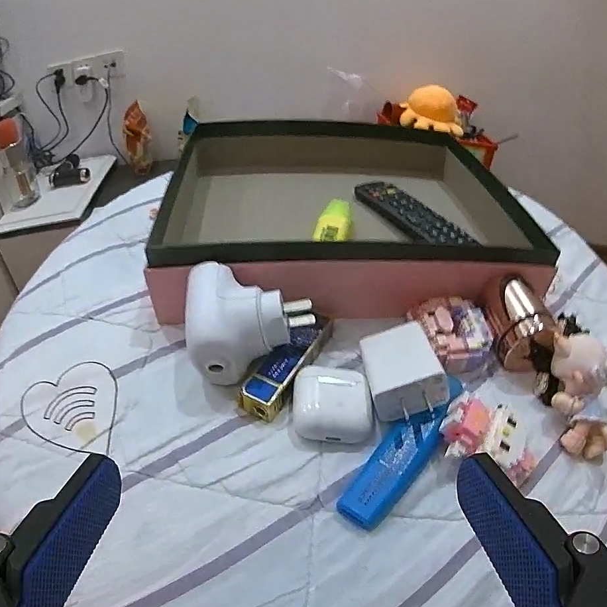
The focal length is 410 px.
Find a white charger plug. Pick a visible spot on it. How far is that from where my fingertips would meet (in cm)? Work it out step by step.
Where the fingertips would meet: pixel (284, 446), depth ~ 13.1 cm
White charger plug: pixel (234, 323), depth ~ 20.8 cm
Forward = object depth - fingertip depth = 20.8 - 13.1 = 7.7 cm
Right of the fingertips ~ -2.6 cm
Down from the fingertips ~ -4.3 cm
Distance = sqrt(forward**2 + right**2 + down**2) = sqrt(7.7**2 + (-2.6)**2 + (-4.3)**2) = 9.2 cm
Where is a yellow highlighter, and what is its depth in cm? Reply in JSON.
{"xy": [336, 221], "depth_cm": 31.1}
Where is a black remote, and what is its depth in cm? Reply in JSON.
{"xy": [418, 221], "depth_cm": 31.6}
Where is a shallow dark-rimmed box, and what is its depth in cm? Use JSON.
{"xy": [248, 191], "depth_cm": 38.0}
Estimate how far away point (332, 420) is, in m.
0.201
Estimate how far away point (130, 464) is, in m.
0.193
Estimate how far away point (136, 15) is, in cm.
82.6
